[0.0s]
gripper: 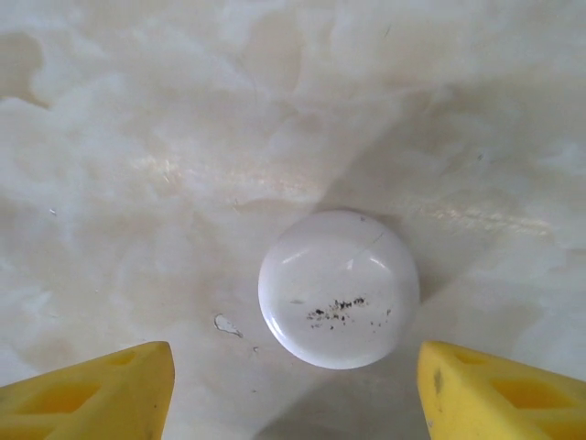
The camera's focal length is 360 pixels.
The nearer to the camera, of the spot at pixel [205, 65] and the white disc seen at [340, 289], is the white disc seen at [340, 289].
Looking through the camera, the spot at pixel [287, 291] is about 0.104 m away.
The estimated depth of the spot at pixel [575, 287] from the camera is 0.112 m.
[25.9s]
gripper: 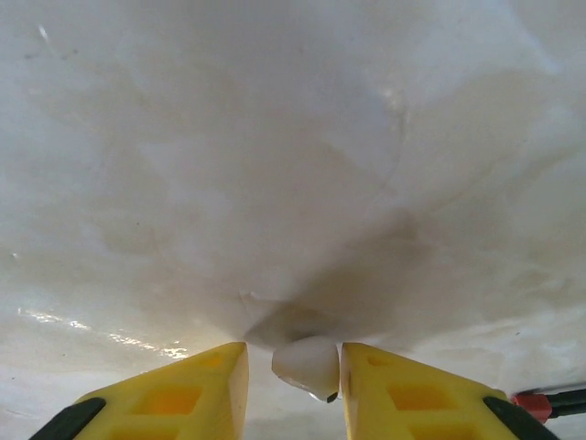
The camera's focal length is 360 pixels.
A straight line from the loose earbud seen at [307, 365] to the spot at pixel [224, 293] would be 0.027 m long.
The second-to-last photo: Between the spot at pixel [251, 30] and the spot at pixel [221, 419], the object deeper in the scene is the spot at pixel [221, 419].
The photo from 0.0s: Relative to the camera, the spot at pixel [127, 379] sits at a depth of 0.071 m.
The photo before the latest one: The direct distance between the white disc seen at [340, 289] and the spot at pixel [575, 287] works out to 0.077 m.
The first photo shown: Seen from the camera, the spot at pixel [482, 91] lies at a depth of 0.110 m.
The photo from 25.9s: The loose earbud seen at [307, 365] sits 0.086 m from the camera.
